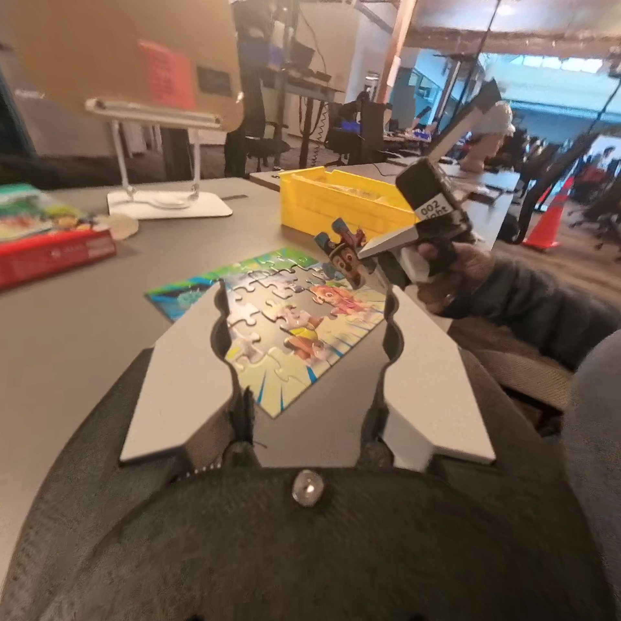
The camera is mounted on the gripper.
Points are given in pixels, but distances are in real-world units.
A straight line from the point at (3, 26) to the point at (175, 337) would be 4.32 m long.
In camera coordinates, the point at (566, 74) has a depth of 4.30 m.
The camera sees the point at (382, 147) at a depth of 2.30 m.
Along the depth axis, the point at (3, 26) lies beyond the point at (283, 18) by 0.30 m.
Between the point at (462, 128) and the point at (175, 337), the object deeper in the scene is the point at (462, 128).
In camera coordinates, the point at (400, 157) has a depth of 1.88 m.
